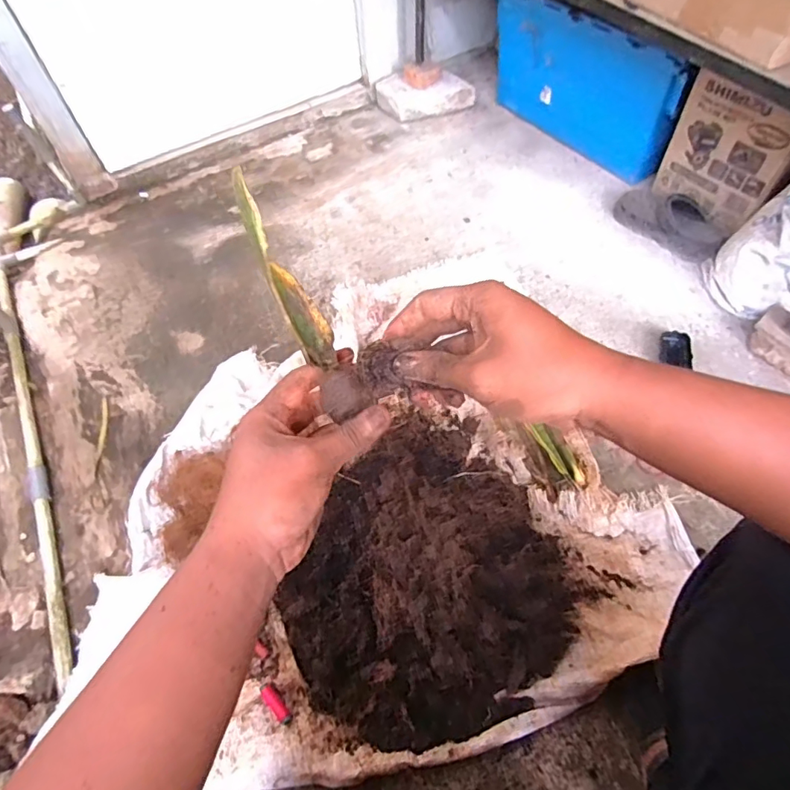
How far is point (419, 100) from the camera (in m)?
1.442
